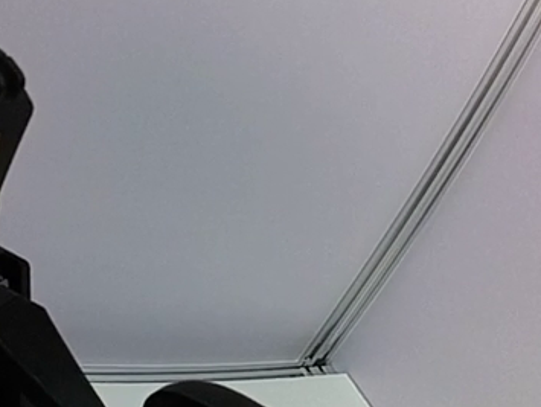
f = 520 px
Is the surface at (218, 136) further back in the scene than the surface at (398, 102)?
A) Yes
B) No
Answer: B
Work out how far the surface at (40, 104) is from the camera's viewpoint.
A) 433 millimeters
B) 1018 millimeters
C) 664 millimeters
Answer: A
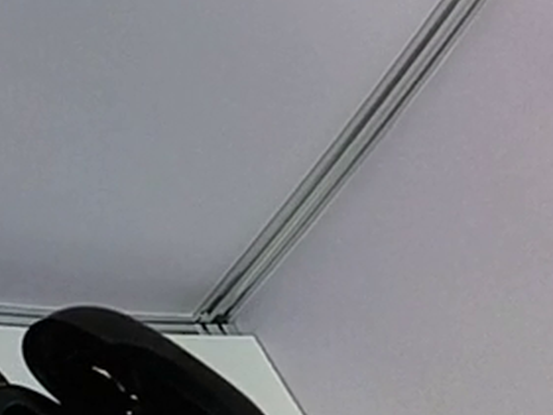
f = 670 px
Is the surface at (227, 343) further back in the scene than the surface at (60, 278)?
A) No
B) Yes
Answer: B
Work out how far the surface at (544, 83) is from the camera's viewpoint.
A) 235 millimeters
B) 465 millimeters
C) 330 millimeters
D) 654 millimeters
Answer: D
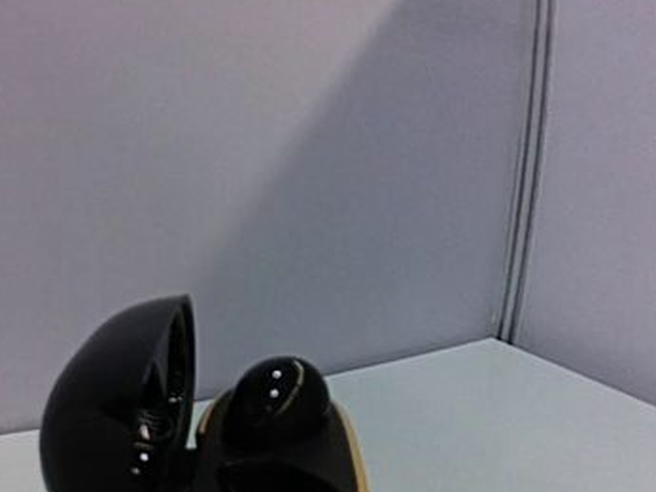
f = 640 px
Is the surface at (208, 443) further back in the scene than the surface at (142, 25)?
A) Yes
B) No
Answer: B
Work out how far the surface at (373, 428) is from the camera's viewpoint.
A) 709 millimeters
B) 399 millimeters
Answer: A
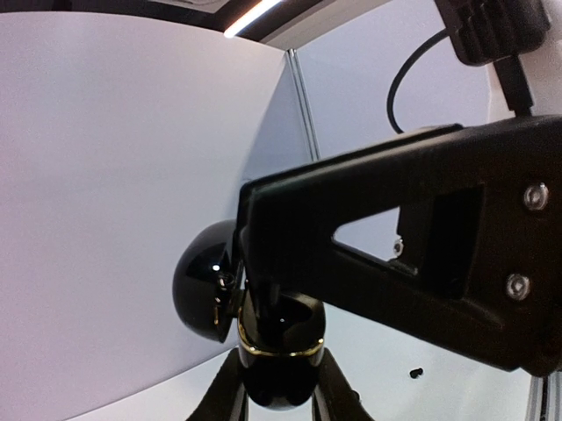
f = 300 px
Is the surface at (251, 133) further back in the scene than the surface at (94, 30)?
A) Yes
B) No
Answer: A
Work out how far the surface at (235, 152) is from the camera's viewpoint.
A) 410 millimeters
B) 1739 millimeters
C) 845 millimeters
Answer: C
